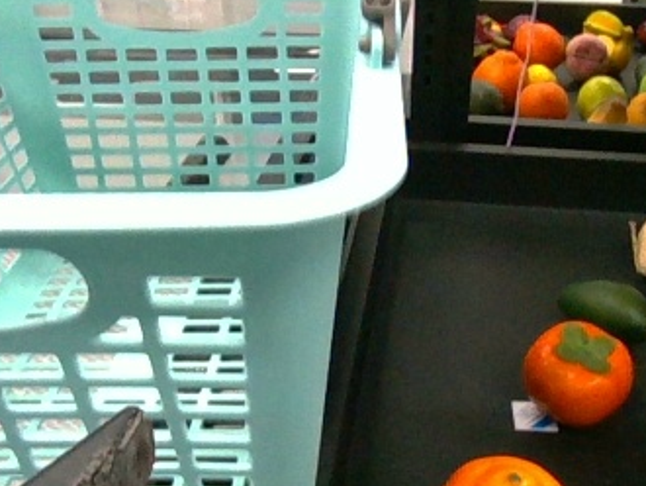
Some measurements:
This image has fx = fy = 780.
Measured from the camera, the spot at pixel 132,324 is 0.240 m away.
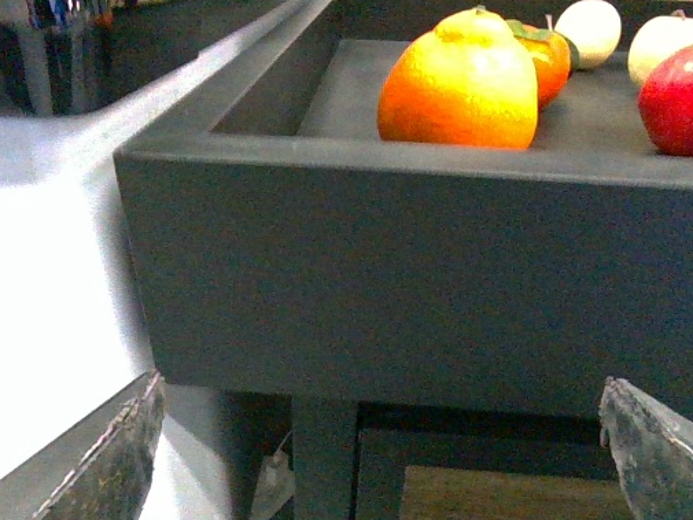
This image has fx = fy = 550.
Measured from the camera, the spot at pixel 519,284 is 0.195 m away.
